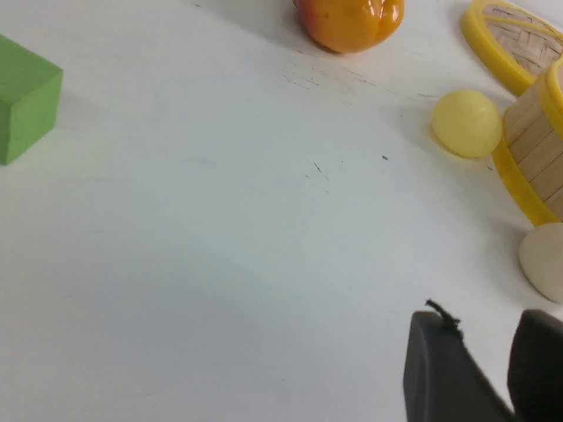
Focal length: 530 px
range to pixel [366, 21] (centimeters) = 36.9
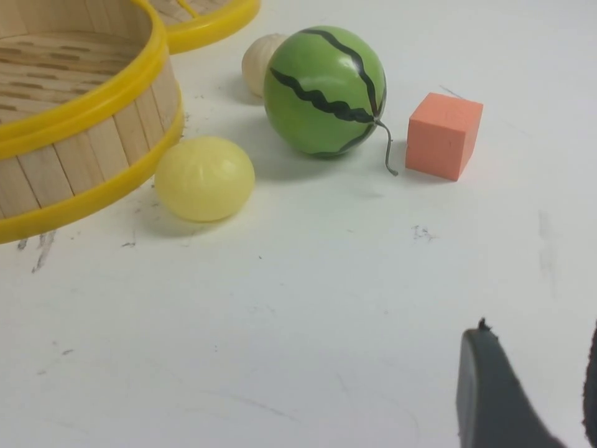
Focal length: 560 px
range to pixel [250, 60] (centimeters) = 43.4
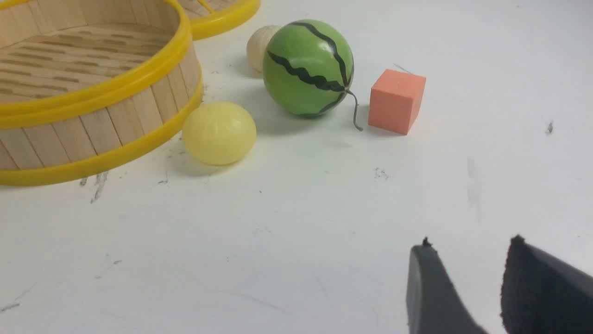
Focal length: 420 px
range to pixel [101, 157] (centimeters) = 33.4
